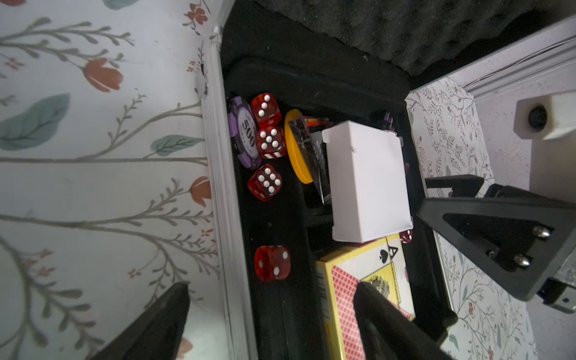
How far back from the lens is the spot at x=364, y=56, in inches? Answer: 6.5 in.
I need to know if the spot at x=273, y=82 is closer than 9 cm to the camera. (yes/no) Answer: No.
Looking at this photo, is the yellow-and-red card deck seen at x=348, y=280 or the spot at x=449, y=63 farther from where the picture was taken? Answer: The spot at x=449, y=63.
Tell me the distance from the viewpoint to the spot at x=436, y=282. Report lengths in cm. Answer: 19.3 cm.
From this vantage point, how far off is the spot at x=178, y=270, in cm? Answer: 10.8 cm.
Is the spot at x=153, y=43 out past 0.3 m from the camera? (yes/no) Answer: No.
